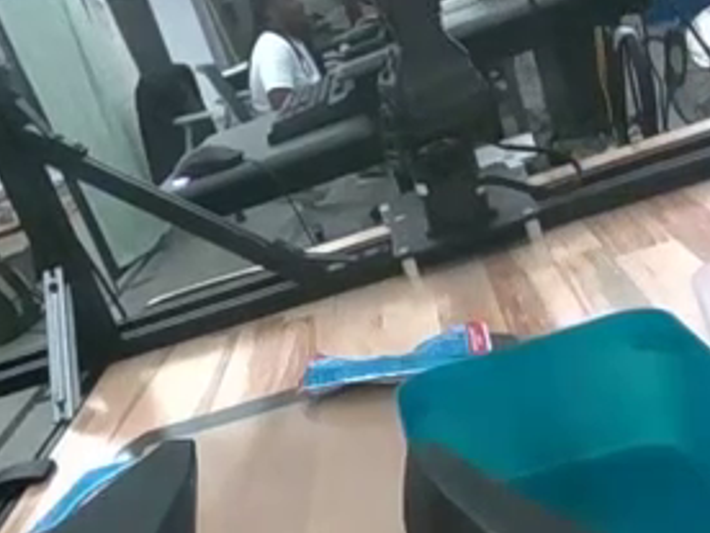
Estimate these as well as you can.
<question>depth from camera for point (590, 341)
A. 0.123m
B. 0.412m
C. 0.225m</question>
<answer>B.</answer>
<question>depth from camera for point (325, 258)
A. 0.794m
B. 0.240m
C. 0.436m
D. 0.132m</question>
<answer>A.</answer>
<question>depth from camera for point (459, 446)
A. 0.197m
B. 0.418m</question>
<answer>B.</answer>
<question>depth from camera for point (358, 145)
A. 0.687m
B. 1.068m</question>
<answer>B.</answer>
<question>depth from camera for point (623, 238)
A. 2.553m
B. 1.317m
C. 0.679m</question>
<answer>C.</answer>
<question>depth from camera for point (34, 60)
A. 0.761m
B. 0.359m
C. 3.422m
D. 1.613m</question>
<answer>C.</answer>
